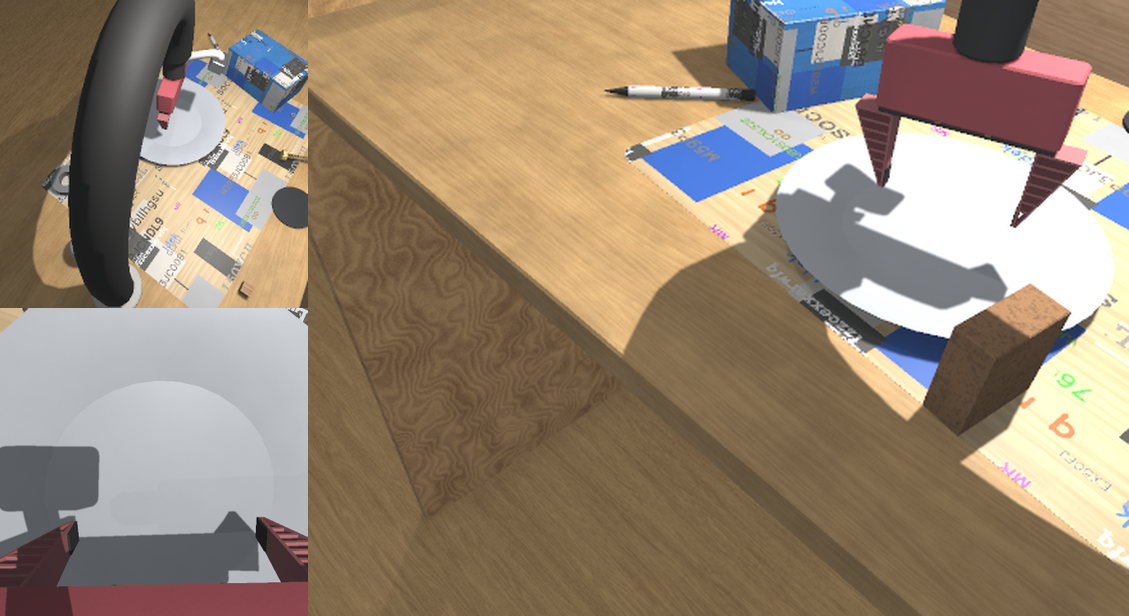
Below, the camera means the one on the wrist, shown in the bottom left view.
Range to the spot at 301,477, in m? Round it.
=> 0.19 m
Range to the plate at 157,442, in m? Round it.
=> 0.19 m
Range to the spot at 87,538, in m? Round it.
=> 0.20 m
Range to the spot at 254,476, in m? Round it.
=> 0.19 m
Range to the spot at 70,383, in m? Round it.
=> 0.17 m
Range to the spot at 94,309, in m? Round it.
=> 0.16 m
